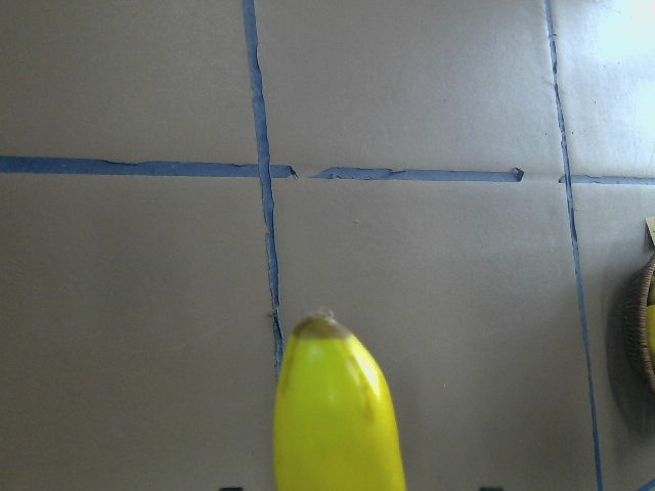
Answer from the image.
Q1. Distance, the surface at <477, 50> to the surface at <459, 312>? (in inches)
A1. About 10.9 inches.

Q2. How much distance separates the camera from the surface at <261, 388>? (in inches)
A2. About 13.7 inches.

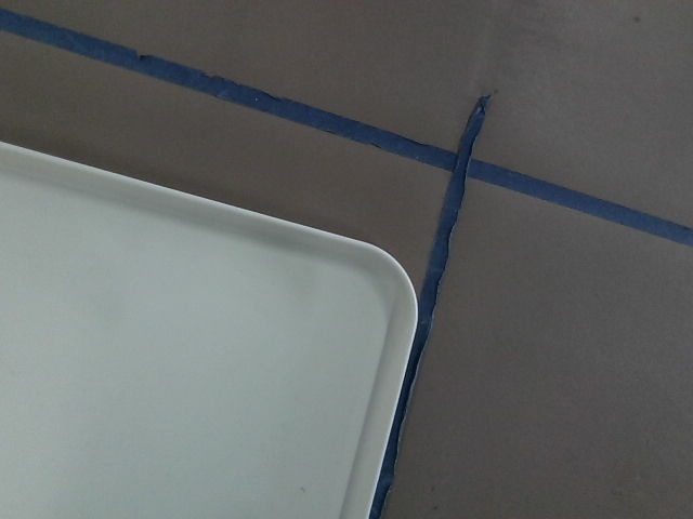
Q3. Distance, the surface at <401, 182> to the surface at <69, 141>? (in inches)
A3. About 6.2 inches.

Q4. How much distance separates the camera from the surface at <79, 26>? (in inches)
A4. About 9.2 inches.

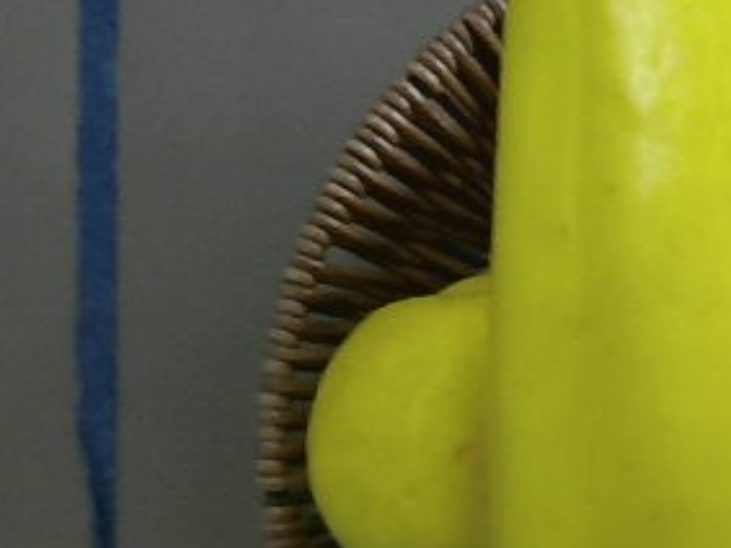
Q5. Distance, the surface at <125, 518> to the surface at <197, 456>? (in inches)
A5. About 0.9 inches.

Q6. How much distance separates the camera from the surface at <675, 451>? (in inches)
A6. About 5.6 inches.

